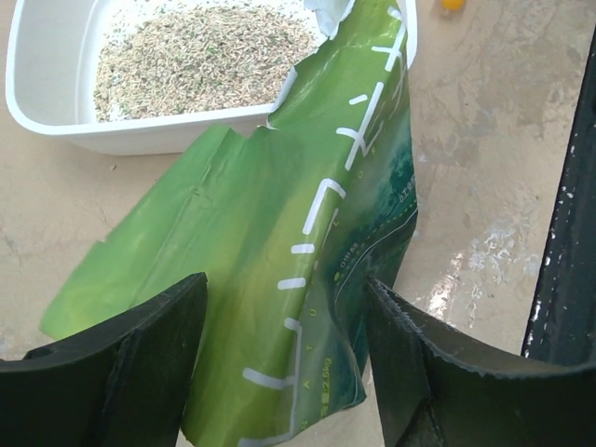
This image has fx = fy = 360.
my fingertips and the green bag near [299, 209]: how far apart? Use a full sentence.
The separation between the fingertips and the green bag near [299, 209] measures 3.7 cm.
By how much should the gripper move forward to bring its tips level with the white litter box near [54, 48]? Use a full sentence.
The white litter box near [54, 48] lies ahead of the gripper tips, along the gripper axis, by 29.8 cm.
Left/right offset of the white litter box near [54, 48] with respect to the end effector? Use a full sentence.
The arm's lateral step to align the jaws with the white litter box near [54, 48] is 24.3 cm left.
